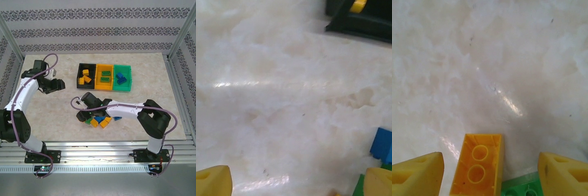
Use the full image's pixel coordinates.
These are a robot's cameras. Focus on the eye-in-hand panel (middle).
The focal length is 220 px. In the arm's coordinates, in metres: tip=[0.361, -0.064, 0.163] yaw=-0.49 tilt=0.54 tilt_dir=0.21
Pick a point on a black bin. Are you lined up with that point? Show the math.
Black bin: pixel (382, 24)
Spot straight below the gripper: (238, 115)
Offset right in the image ≈ 0.146 m
Offset up in the image ≈ 0.097 m
Image right, in the arm's axes = (cos(yaw), sin(yaw)) = (cos(-0.49), sin(-0.49)) = (0.882, -0.471)
Image up, in the arm's axes = (-sin(yaw), cos(yaw)) = (0.471, 0.882)
Move = offset right × image right + offset up × image up = 0.146 × (0.882, -0.471) + 0.097 × (0.471, 0.882) = (0.174, 0.017) m
New position = tip + move = (0.361, -0.064) + (0.174, 0.017) = (0.535, -0.047) m
Distance to move = √(0.174² + 0.017²) = 0.175 m
Lined up (within 0.02 m)? 0.175 ≥ 0.02, so no
